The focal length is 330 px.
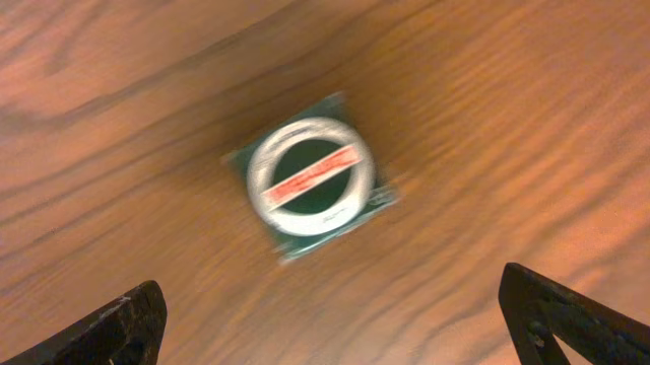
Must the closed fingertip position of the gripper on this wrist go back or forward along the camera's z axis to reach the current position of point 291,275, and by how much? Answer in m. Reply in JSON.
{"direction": "forward", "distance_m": 0.090}

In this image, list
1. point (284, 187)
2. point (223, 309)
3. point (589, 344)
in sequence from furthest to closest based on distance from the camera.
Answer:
point (223, 309) > point (284, 187) > point (589, 344)

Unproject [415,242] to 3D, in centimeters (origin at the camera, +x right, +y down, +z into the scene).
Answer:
(5.3, 3.5, 18.6)

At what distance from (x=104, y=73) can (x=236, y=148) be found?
0.305 feet

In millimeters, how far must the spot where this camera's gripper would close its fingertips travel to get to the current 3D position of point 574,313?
60

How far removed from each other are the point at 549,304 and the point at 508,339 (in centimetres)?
13.2

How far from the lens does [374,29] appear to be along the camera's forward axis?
200 millimetres

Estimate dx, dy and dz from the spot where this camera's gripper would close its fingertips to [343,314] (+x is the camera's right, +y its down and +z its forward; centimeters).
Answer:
(1.2, 3.9, 8.7)

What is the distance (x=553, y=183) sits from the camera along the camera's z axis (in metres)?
0.19

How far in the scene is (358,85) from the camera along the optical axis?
196mm

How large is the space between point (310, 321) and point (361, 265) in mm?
42

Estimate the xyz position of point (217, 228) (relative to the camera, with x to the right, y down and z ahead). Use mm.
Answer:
(-59, 27, 187)

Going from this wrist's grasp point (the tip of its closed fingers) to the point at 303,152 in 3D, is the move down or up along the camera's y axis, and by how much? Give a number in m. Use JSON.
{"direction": "up", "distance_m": 0.048}

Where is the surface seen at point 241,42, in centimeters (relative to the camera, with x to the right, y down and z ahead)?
(-4.9, -8.4, 19.8)

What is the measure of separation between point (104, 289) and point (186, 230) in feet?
0.18

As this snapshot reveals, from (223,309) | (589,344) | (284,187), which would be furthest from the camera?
(223,309)

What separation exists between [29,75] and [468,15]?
26.8cm

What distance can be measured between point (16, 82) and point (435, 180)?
25.4 centimetres

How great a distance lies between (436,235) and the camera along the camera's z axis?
18.6cm

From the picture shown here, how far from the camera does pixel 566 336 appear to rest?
0.227 ft

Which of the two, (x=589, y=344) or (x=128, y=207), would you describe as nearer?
(x=589, y=344)

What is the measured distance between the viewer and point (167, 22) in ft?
0.66

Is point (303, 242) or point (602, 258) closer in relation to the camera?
point (303, 242)

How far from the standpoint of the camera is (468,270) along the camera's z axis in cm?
18.3

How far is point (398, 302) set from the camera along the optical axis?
182 mm

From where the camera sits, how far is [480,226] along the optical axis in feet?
0.61

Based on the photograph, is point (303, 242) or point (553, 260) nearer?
point (303, 242)
